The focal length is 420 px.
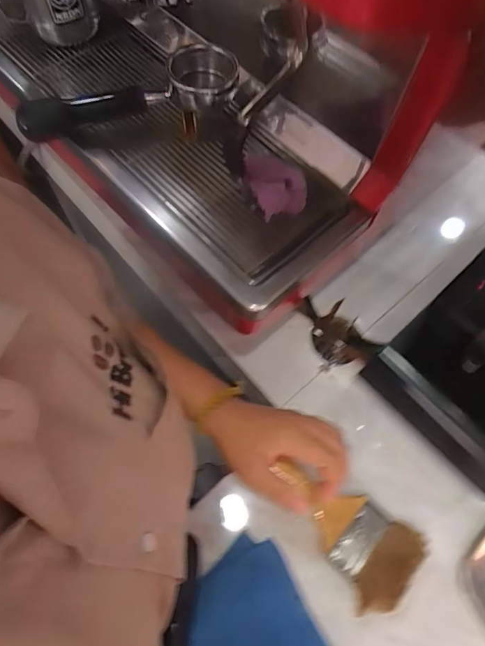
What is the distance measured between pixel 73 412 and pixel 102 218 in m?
0.506

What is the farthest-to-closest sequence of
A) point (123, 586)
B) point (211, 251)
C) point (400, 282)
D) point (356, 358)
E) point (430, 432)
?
1. point (400, 282)
2. point (356, 358)
3. point (430, 432)
4. point (211, 251)
5. point (123, 586)

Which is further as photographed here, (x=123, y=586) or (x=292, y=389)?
(x=292, y=389)

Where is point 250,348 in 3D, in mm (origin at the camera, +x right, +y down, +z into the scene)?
(10, 32, 534)

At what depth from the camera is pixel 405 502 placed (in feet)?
1.515

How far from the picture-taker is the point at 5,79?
49.4 centimetres

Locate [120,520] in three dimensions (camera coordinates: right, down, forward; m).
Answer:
(-0.078, 0.125, 0.274)

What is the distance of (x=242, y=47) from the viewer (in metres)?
0.574

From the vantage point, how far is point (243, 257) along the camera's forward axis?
39.7 cm

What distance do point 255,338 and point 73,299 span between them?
294 millimetres

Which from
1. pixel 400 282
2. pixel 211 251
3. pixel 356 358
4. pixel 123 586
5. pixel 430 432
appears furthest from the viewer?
pixel 400 282

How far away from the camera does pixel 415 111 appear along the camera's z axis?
337 millimetres

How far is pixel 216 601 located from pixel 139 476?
0.209m

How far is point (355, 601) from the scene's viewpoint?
1.386 feet

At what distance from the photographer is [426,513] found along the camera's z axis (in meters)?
0.456

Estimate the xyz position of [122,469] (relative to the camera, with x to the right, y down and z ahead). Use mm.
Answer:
(-78, 95, 279)

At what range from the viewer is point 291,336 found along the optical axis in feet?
1.787

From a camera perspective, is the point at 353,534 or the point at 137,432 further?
the point at 353,534

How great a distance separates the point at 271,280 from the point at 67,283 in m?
0.177

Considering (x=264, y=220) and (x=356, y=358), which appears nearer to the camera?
(x=264, y=220)

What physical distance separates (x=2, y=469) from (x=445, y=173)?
0.668 meters

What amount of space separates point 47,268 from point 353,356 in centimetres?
38.0

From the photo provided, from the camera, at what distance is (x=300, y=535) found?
442 millimetres
